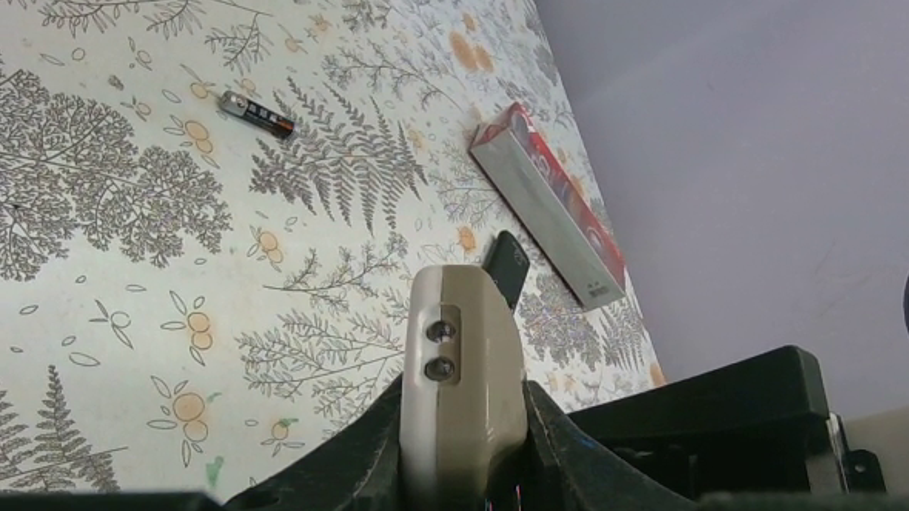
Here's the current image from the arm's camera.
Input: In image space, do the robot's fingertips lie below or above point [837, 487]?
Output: Above
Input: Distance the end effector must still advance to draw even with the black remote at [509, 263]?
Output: 246 millimetres
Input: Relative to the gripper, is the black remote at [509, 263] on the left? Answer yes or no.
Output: No
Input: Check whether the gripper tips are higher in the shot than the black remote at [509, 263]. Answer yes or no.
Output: No
